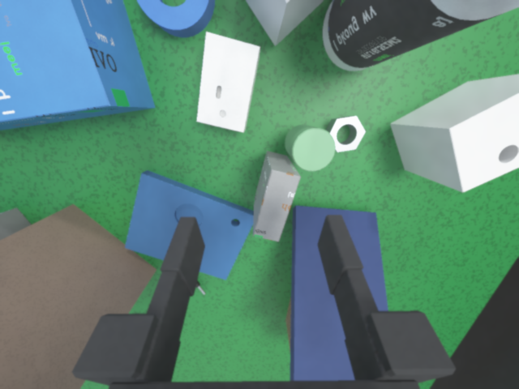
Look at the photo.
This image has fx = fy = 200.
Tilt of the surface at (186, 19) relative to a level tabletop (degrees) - 0 degrees
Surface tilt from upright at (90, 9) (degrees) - 0 degrees
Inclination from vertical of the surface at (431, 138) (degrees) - 0 degrees
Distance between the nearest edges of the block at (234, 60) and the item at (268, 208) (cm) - 3 cm
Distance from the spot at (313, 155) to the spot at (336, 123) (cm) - 5 cm
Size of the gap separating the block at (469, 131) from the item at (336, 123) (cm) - 3 cm
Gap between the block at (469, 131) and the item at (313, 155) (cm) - 8 cm
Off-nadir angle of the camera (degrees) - 22 degrees
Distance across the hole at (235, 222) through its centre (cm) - 1 cm
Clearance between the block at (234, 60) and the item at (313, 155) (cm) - 4 cm
